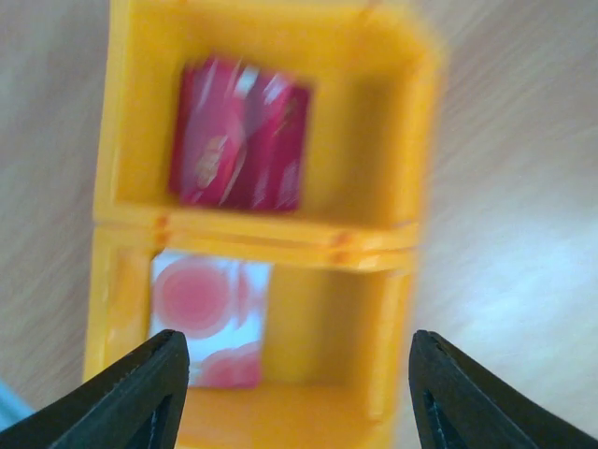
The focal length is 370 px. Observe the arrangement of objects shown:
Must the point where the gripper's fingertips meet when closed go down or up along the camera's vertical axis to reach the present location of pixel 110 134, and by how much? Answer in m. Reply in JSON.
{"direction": "up", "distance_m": 0.076}

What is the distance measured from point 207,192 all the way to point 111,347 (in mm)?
99

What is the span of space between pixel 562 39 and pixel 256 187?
22.5 centimetres

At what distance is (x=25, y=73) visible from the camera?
246mm

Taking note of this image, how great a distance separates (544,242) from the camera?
0.832ft

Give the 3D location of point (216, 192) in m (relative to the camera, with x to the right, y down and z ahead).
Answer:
(-0.048, -0.018, 0.222)

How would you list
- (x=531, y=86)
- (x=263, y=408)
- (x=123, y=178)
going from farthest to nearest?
1. (x=531, y=86)
2. (x=263, y=408)
3. (x=123, y=178)

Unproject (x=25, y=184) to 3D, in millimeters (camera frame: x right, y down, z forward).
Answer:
(-188, -26, 252)

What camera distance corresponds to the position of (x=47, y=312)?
258 millimetres

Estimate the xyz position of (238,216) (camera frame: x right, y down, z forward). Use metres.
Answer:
(-0.028, -0.003, 0.177)

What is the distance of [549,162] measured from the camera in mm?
248

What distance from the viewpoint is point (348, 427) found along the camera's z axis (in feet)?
0.70

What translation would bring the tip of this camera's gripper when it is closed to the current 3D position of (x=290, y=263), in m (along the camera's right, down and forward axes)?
(-0.003, -0.014, 0.081)

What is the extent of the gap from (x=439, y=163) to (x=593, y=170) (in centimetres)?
10.7

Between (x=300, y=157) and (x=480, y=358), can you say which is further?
(x=480, y=358)

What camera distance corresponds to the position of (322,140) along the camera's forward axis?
24.4 centimetres

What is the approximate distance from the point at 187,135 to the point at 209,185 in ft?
0.11

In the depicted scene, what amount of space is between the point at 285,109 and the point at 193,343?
15.9 cm

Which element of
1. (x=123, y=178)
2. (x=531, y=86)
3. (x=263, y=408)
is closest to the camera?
(x=123, y=178)

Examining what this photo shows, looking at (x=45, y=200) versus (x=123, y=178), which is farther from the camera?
(x=45, y=200)

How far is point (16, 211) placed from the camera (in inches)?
9.98

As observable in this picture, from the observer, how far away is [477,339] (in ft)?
0.85

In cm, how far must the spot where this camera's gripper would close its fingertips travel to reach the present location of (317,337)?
16.6

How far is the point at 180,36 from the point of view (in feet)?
0.66

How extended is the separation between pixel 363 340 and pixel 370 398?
36mm

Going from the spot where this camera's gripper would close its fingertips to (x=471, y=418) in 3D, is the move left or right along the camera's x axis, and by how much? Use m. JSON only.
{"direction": "right", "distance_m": 0.033}

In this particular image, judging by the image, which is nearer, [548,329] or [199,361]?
[199,361]
